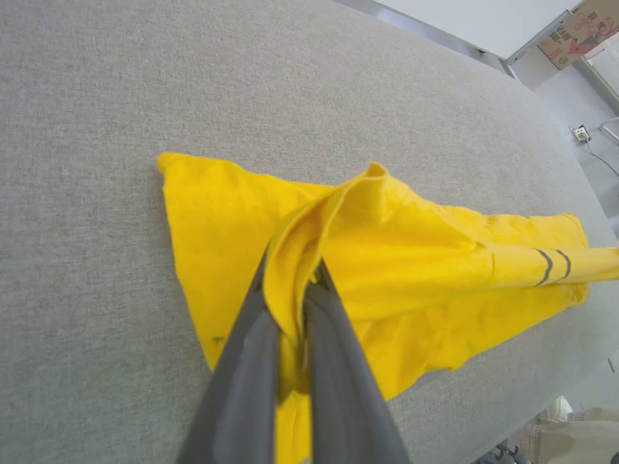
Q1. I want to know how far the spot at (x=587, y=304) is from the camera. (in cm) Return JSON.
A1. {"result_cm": 39.7}

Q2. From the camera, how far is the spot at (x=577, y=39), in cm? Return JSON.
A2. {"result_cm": 219.1}

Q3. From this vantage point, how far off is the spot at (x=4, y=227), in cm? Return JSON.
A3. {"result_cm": 12.8}

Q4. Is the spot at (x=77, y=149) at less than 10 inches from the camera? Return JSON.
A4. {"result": true}

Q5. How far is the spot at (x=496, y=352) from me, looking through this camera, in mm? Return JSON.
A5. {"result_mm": 279}

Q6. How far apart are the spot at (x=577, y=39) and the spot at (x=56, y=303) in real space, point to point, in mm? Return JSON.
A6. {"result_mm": 3157}

